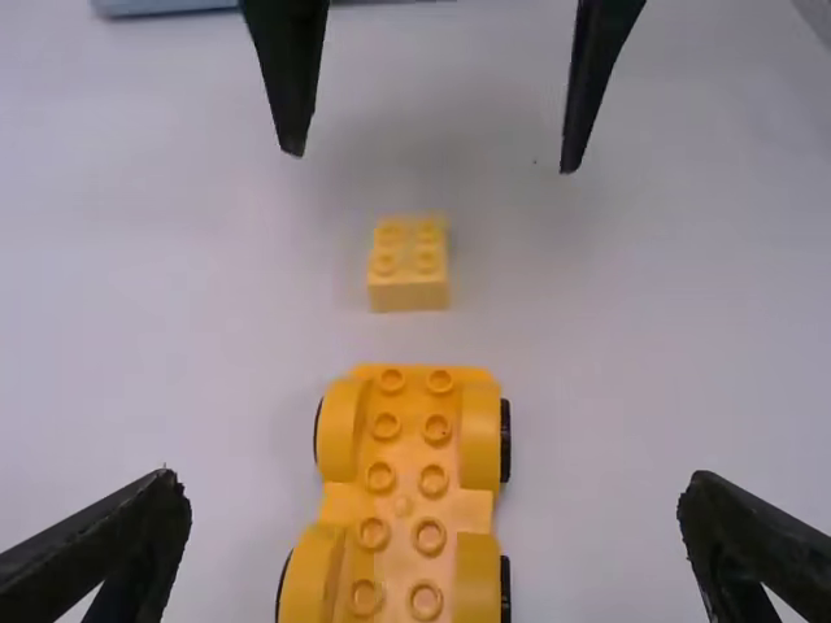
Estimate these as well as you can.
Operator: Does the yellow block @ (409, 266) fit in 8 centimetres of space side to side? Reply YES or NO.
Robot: YES.
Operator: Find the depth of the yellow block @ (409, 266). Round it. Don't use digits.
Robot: Twenty centimetres.
